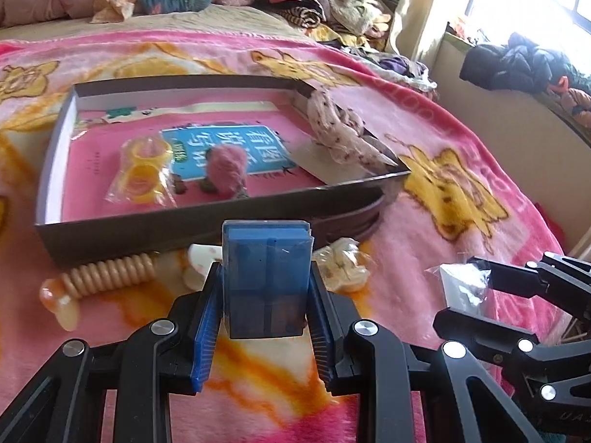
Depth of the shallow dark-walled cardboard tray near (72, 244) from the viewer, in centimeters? 14.7 cm.
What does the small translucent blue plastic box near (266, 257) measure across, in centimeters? 2.9 cm.
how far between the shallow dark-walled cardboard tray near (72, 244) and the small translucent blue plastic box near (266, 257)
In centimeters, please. 12.2 cm.
